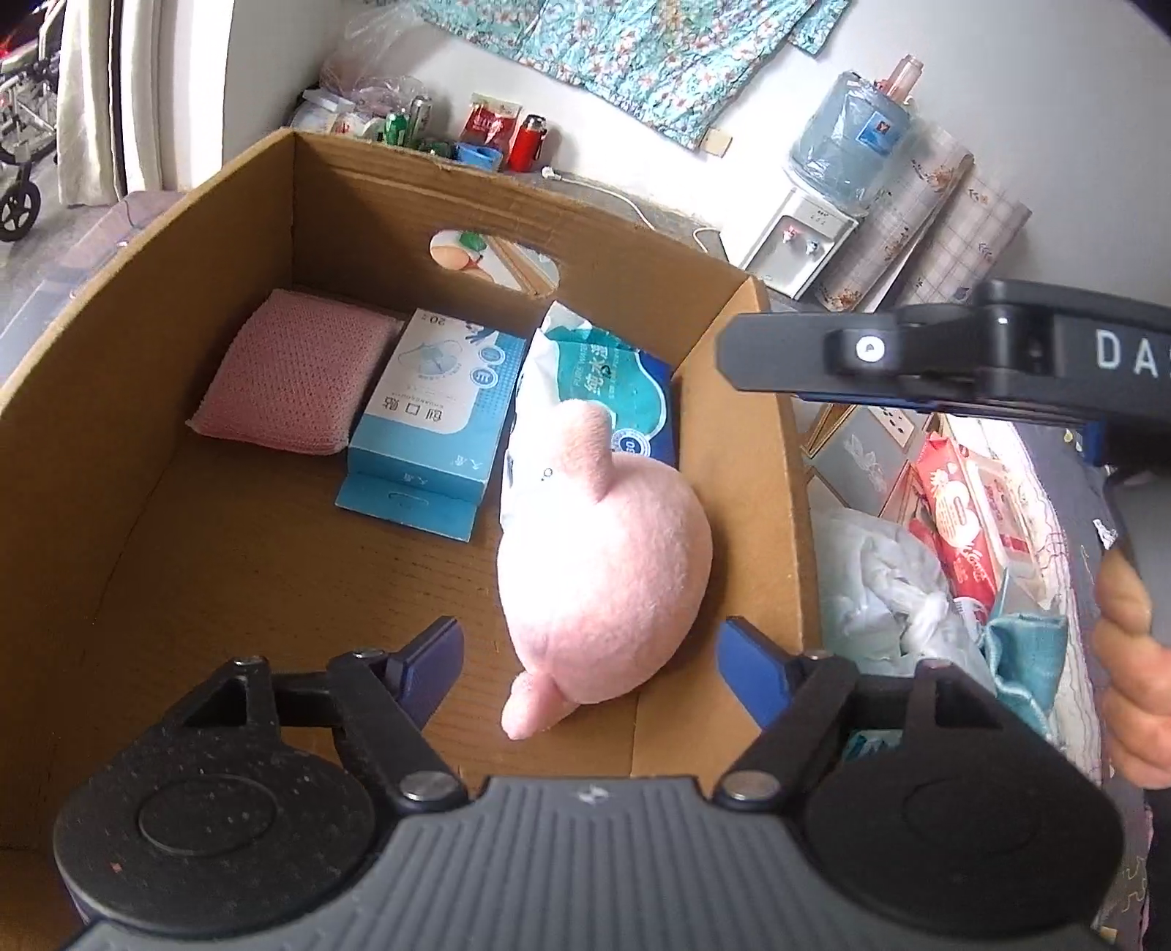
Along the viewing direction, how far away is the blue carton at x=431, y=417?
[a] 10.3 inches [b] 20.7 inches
a

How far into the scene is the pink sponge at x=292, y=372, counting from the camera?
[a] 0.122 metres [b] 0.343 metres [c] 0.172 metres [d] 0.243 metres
d

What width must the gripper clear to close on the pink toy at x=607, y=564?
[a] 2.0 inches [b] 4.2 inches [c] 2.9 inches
c

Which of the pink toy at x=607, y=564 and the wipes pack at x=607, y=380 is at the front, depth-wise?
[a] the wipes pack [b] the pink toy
b

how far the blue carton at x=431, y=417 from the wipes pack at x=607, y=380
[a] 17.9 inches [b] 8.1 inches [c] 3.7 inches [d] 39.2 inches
c

